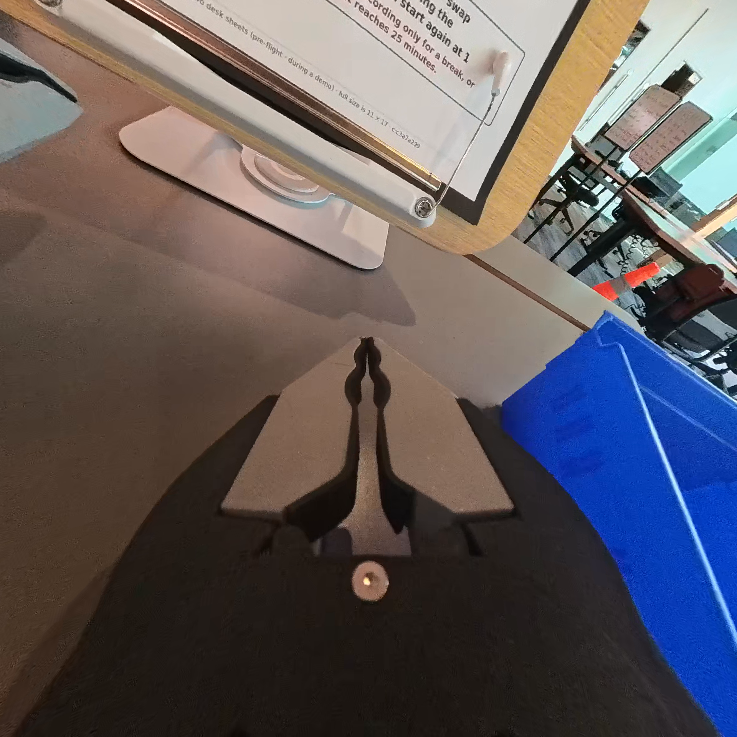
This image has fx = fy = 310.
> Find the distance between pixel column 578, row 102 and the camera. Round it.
around 20 cm
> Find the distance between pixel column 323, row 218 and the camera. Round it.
around 29 cm
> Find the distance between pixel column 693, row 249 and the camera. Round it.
around 210 cm
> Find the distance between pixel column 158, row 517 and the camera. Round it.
around 6 cm
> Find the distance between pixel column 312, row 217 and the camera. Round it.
around 29 cm
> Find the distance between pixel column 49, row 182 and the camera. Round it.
around 19 cm
